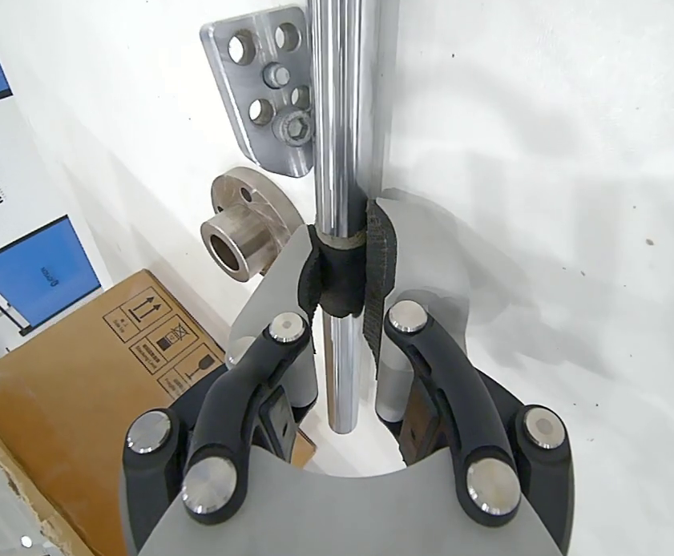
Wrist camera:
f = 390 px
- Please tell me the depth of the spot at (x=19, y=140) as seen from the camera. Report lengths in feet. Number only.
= 9
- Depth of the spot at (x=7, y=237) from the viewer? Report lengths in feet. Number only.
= 11
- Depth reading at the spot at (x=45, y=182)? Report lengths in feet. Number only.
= 11
